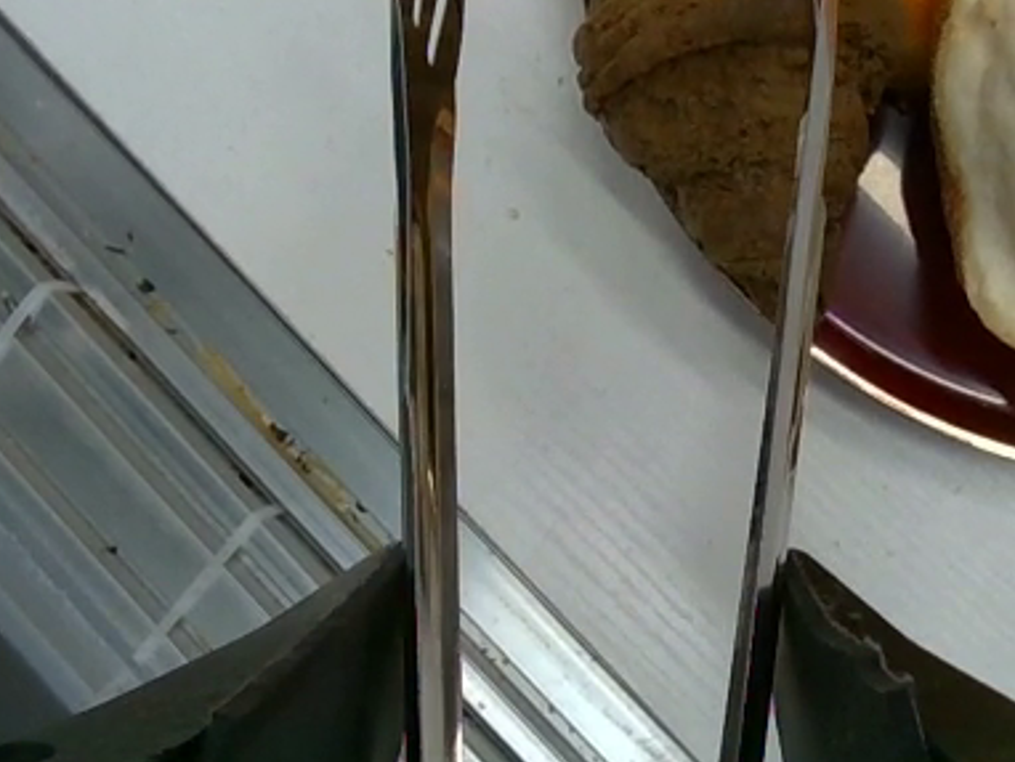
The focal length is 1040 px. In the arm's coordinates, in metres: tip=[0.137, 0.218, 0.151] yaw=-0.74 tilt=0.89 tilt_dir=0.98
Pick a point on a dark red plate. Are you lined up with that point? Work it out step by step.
Dark red plate: at (899, 333)
Going straight down, the gripper lands at: (706, 510)
Offset right in the picture ≈ 0.050 m
Offset up in the picture ≈ 0.047 m
Picture right, in the arm's axes = (cos(yaw), sin(yaw)) = (cos(-0.74), sin(-0.74)) = (0.738, -0.674)
Picture up, in the arm's axes = (-sin(yaw), cos(yaw)) = (0.674, 0.738)
Move = offset right × picture right + offset up × picture up = 0.050 × (0.738, -0.674) + 0.047 × (0.674, 0.738) = (0.069, 0.001) m
Target = tip + move = (0.137, 0.218) + (0.069, 0.001) = (0.206, 0.219) m
Length of the move = √(0.069² + 0.001²) = 0.069 m
Lined up (within 0.02 m)? 0.069 ≥ 0.02, so no
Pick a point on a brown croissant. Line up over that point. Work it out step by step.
Brown croissant: at (694, 38)
Going straight down, the gripper lands at: (706, 510)
Offset right in the picture ≈ 0.006 m
Offset up in the picture ≈ 0.099 m
Picture right, in the arm's axes = (cos(yaw), sin(yaw)) = (cos(-0.74), sin(-0.74)) = (0.738, -0.674)
Picture up, in the arm's axes = (-sin(yaw), cos(yaw)) = (0.674, 0.738)
Move = offset right × picture right + offset up × picture up = 0.006 × (0.738, -0.674) + 0.099 × (0.674, 0.738) = (0.071, 0.069) m
Target = tip + move = (0.137, 0.218) + (0.071, 0.069) = (0.208, 0.287) m
Length of the move = √(0.071² + 0.069²) = 0.099 m
Lined up already (within 0.02 m)? 0.099 ≥ 0.02, so no
